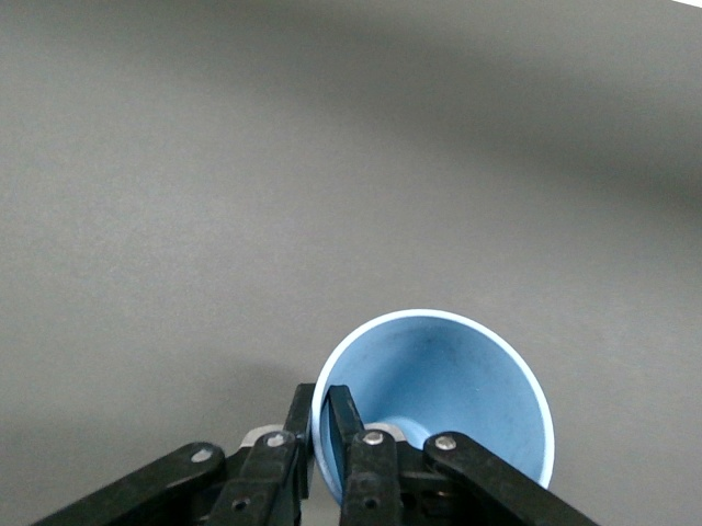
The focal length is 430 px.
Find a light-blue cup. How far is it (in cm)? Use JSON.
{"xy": [425, 372], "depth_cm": 18.9}
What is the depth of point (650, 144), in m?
0.345
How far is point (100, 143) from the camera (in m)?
0.309
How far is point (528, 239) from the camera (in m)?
0.315
